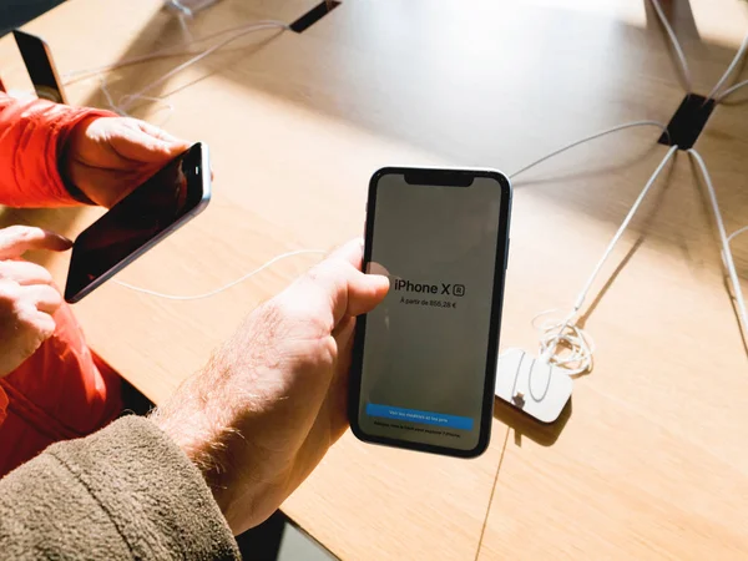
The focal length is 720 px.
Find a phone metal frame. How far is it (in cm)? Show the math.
Location: (495, 309)
Edges: (423, 449), (455, 170)
Span in the image = √((455 − 423)² + (449 − 170)²) = 281 px
Actual span ≈ 14.8 cm
Distance from the camera = focal length × actual span ÷ span in the image = 720 × 14.8 ÷ 281 = 37.9 cm
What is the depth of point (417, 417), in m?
0.378
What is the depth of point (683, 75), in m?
0.539
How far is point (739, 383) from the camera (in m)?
0.387
